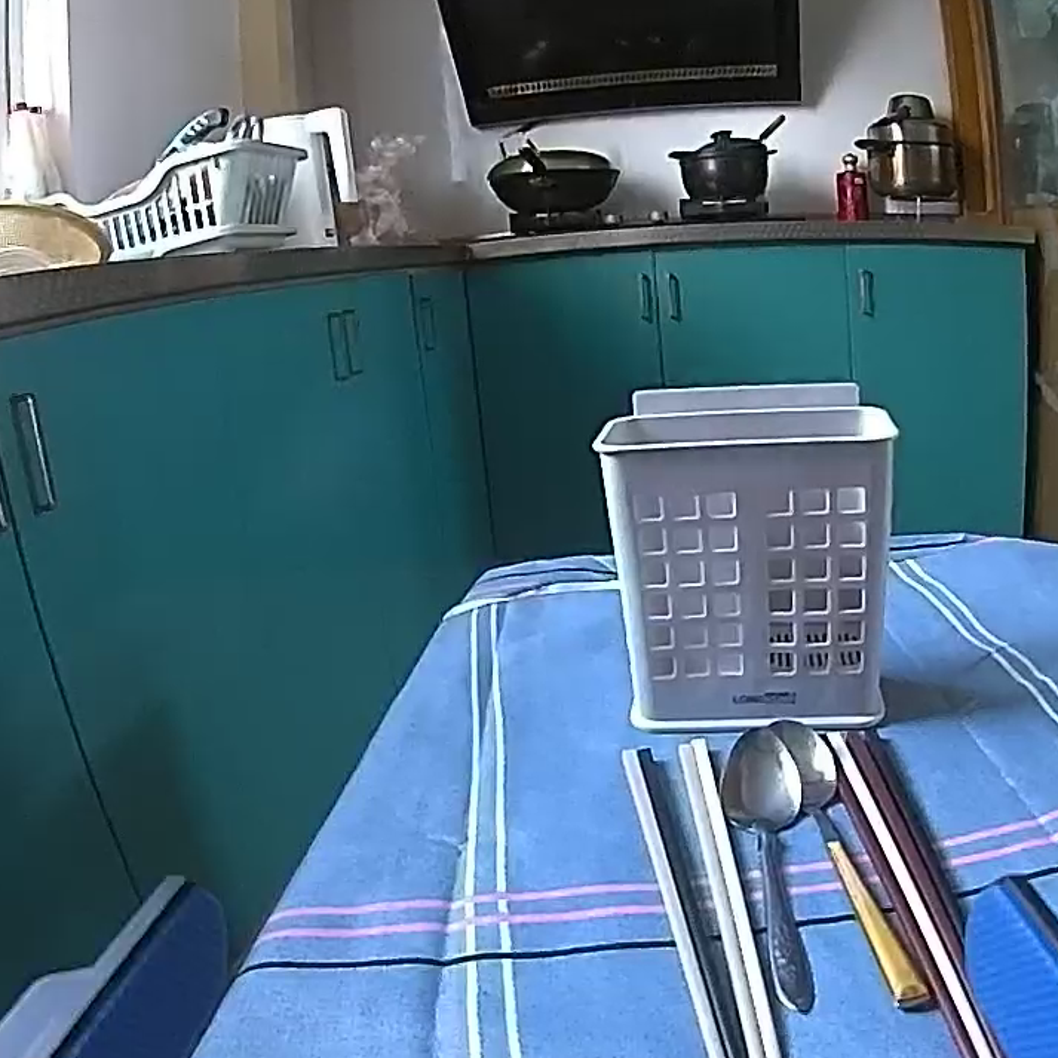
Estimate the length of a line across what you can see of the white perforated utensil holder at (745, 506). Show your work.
Actual size ≈ 13.1 cm
Edge pixels: (618, 560), (885, 555)
Apparent size = √((885 - 618)² + (560 - 555)²) = 267 px
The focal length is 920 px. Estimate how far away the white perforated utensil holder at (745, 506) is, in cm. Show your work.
Depth = focal length · actual size / apparent size = 920 · 13.1 / 267 = 45.1 cm
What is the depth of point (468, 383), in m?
1.975
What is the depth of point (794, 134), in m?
2.168
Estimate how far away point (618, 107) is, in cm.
212.5
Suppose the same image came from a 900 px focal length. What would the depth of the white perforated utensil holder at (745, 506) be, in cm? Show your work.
Depth = focal length · actual size / apparent size = 900 · 13.1 / 267 = 44.2 cm
